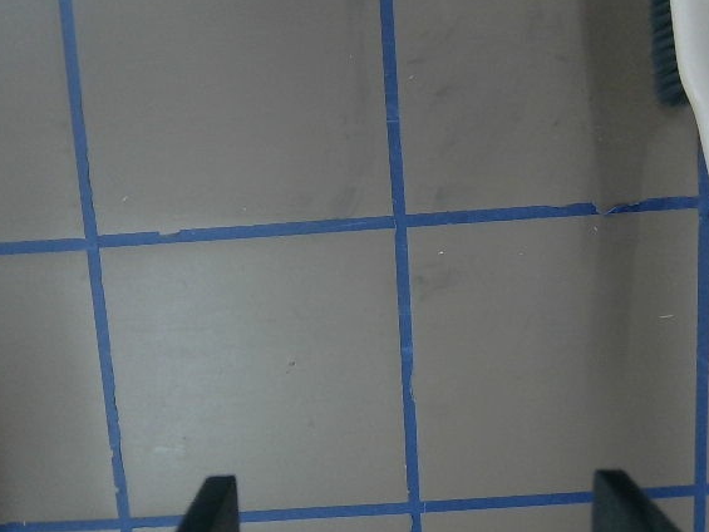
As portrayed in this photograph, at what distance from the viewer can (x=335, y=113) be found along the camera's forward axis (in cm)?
44.8

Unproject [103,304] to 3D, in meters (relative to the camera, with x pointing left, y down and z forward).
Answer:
(0.202, 0.031, 0.475)

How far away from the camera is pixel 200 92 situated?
0.451m

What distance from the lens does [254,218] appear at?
461 mm

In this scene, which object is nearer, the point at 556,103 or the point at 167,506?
the point at 556,103

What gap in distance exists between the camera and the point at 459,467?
0.479m

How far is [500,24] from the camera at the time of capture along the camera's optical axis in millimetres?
435

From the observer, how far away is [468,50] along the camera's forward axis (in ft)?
1.438

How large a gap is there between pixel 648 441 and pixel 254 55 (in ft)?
1.448

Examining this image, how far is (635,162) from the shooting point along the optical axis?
0.442m

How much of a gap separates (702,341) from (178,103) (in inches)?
17.91

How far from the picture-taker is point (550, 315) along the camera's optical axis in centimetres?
46.0

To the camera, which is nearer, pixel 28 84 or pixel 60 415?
pixel 28 84

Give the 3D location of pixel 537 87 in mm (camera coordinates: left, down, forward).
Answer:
(-140, -136, 439)

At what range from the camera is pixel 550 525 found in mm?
482

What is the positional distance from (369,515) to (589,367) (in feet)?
0.723

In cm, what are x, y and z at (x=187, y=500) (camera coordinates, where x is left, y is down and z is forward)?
(14.1, 19.8, 49.3)

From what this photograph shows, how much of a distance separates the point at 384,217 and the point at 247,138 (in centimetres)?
12.2

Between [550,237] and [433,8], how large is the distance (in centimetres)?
19.7

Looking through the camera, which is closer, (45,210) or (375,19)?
(375,19)

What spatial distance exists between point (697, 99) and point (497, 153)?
0.138 m
